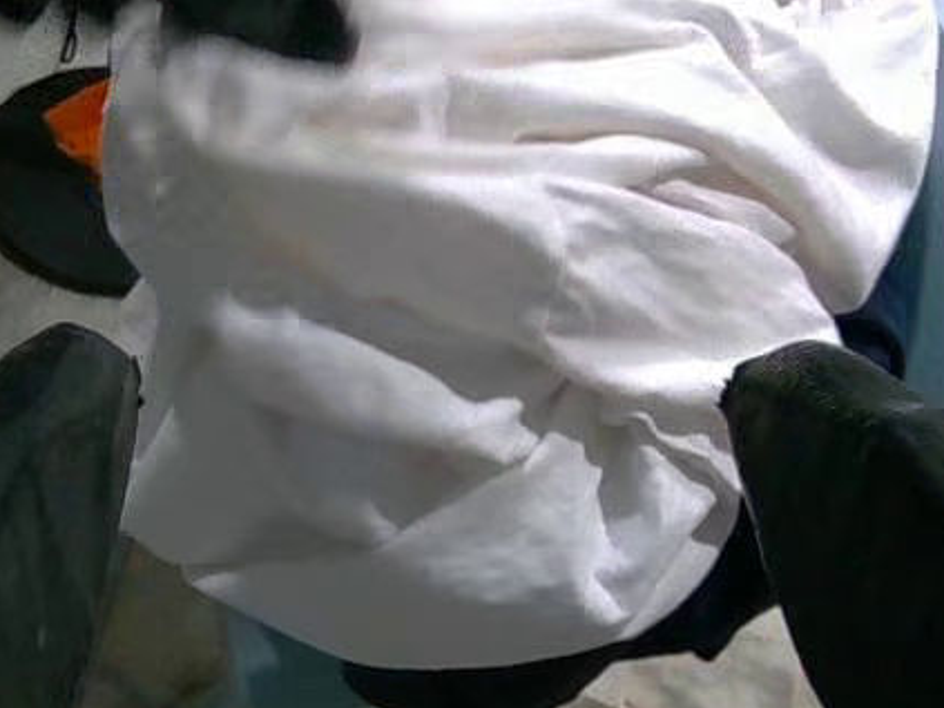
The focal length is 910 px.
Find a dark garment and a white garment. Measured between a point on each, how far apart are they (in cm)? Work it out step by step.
Dark garment: at (496, 706), depth ≈ 36.2 cm
White garment: at (467, 271), depth ≈ 23.1 cm
Offset in the image plane ≈ 16.5 cm
Depth offset = 36.2 − 23.1 = 13.1 cm
Total distance = √(offset in the image plane² + depth offset²) = √(16.5² + 13.1²) = 21.1 cm
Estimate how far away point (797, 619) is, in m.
0.087
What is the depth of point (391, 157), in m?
0.231
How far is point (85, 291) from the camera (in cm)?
96.1
